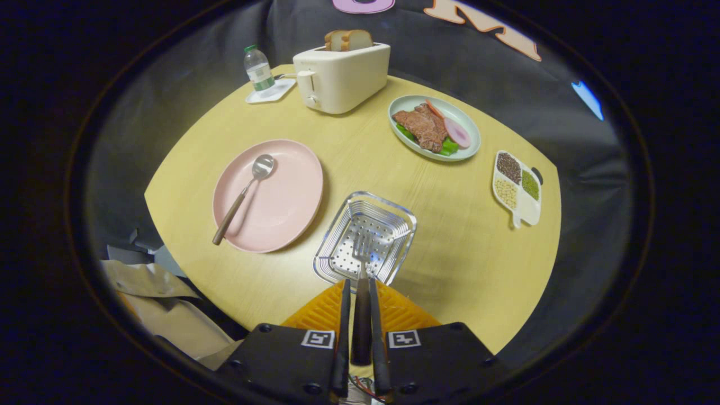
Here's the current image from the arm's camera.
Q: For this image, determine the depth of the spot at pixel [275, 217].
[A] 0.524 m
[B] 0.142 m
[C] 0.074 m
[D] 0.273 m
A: [D] 0.273 m
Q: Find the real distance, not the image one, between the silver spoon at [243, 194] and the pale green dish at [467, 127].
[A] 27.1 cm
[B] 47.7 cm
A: [B] 47.7 cm
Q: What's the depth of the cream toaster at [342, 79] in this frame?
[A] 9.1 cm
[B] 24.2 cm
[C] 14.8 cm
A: [B] 24.2 cm
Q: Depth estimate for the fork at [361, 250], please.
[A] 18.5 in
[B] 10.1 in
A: [B] 10.1 in
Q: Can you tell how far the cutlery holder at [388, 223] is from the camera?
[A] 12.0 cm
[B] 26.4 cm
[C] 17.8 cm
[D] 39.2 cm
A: [B] 26.4 cm
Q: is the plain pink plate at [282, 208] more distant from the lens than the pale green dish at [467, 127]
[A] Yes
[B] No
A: [B] No
